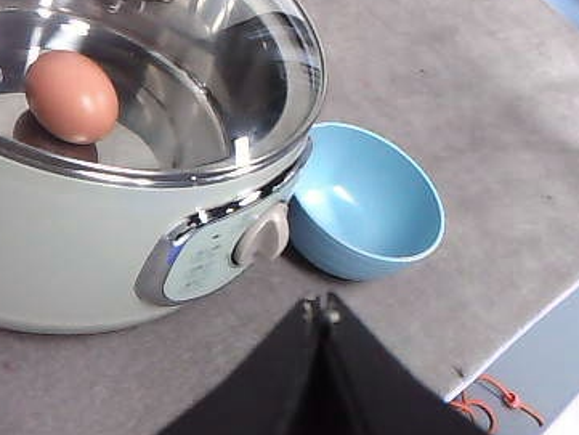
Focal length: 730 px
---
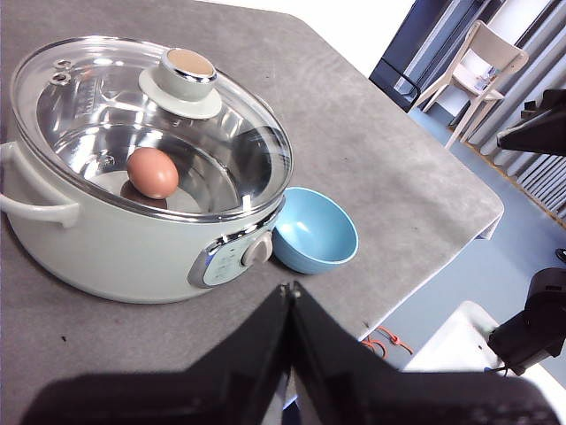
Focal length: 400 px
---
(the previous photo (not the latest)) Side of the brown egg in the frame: left.
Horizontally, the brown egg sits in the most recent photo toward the left.
